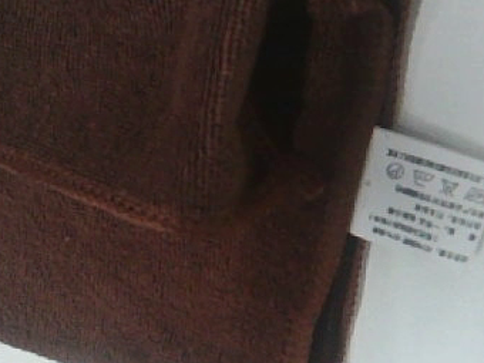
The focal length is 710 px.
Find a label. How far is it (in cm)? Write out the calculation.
Position in the image: (427, 197)
Opposite edges: (412, 247), (441, 147)
Size in pixels = √((441 - 412)² + (247 - 147)²) = 104 px
Real size ≈ 2.4 cm
Distance = focal length × real size / size in pixels = 710 × 2.4 / 104 = 16.4 cm
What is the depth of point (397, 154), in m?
0.156
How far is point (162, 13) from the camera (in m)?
0.157
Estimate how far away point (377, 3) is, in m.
0.143
